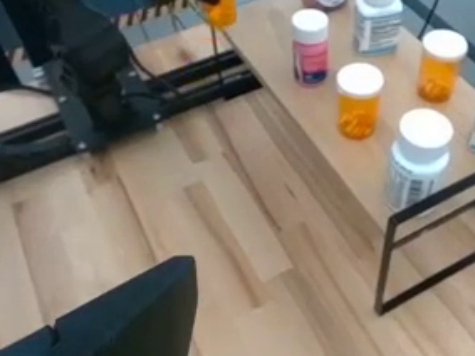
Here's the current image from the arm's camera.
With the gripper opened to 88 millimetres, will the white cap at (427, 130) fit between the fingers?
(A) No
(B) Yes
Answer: B
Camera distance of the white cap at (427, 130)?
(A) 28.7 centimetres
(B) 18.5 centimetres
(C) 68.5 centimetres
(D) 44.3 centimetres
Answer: D
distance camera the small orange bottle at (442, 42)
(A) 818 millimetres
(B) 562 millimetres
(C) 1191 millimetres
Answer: B
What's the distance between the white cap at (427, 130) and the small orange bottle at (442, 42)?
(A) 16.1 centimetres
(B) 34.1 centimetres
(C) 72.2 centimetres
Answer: A
